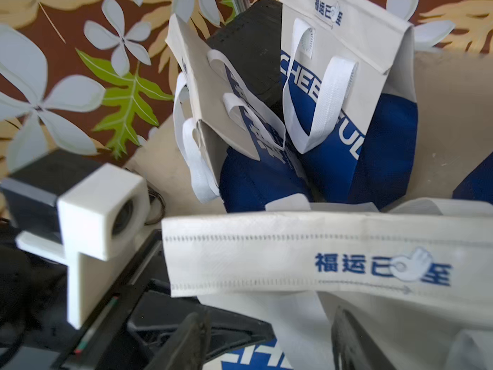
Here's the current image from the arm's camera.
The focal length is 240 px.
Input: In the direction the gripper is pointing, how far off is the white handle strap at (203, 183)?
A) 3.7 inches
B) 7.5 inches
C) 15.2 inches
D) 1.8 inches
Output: B) 7.5 inches
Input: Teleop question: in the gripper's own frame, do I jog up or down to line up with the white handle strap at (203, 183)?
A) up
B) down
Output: B) down
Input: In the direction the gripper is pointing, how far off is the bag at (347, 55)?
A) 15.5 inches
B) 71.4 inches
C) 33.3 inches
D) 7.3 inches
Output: D) 7.3 inches
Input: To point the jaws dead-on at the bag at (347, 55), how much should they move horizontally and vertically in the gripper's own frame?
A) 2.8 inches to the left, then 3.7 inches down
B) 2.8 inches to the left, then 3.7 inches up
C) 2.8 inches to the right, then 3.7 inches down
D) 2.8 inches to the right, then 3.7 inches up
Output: D) 2.8 inches to the right, then 3.7 inches up
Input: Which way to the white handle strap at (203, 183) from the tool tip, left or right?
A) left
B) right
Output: A) left
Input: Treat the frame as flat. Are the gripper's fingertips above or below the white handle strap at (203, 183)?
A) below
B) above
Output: A) below
